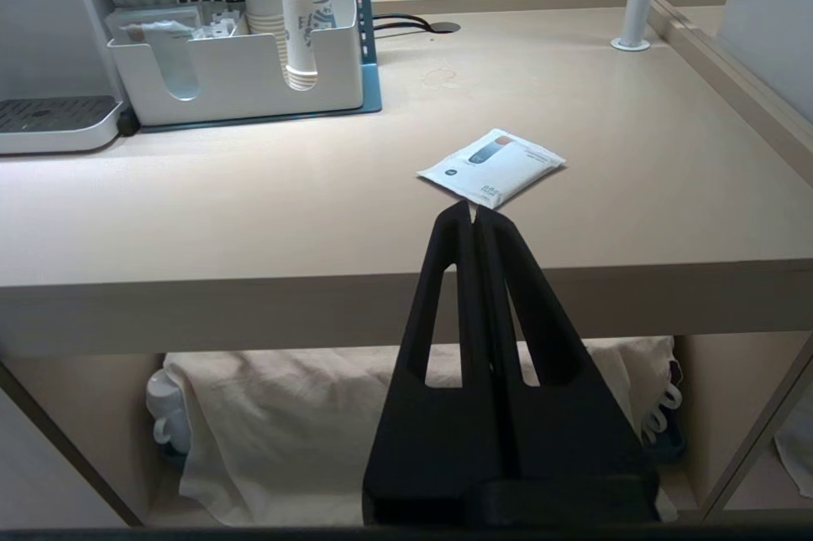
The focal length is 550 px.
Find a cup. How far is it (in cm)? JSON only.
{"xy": [307, 1], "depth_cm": 61.0}
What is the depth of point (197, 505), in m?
0.806
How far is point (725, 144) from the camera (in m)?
0.594
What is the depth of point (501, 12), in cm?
97.0
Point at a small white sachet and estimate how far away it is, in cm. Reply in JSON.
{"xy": [490, 169], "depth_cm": 56.0}
